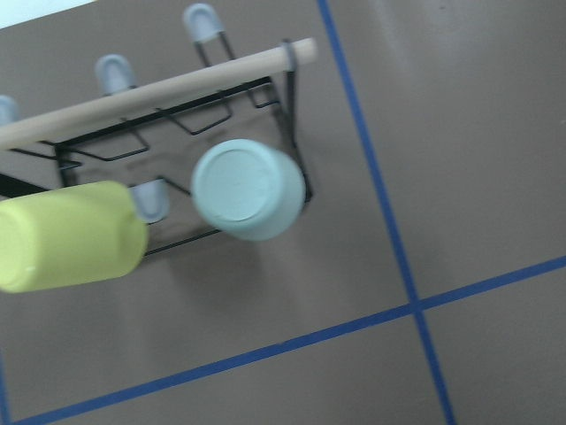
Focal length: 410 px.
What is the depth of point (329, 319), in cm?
39.7
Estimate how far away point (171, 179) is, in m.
0.413
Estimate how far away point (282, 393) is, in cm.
38.9
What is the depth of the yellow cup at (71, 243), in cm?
27.8
